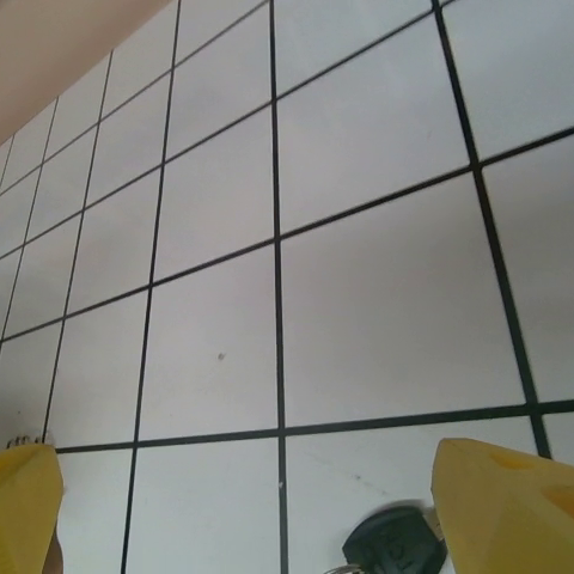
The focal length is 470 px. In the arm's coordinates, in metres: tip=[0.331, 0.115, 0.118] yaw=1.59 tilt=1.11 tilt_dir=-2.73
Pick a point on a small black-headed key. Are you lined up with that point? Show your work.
Small black-headed key: at (398, 541)
Going straight down, the gripper lands at: (431, 502)
Error right in the image ≈ -0.013 m
Error up in the image ≈ -0.012 m
Image right, in the arm's axes = (cos(yaw), sin(yaw)) = (cos(1.59), sin(1.59)) = (-0.019, 1.000)
Image up, in the arm's axes = (-sin(yaw), cos(yaw)) = (-1.000, -0.019)
Move = error right · image right + error up · image up = -0.013 · (-0.019, 1.000) + (-0.012) · (-1.000, -0.019) = (0.012, -0.013) m
Target = tip + move = (0.331, 0.115) + (0.012, -0.013) = (0.343, 0.102) m
Distance to move = √(0.012² + (-0.013)²) = 0.018 m
Lined up (within 0.02 m)? 0.018 < 0.02, so yes
